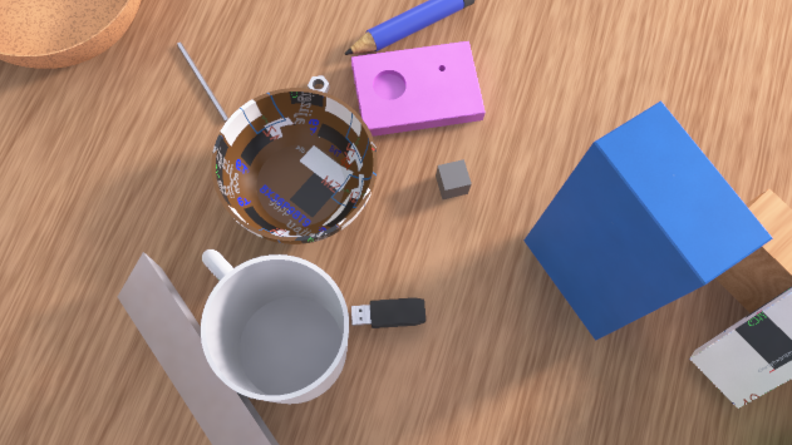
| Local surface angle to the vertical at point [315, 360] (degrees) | 90 |
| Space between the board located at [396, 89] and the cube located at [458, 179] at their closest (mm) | 34 |
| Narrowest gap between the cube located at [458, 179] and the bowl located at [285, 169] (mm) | 45 |
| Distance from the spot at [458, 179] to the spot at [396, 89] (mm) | 84 |
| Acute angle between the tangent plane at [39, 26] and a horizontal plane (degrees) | 0 |
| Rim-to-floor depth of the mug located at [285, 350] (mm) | 77 |
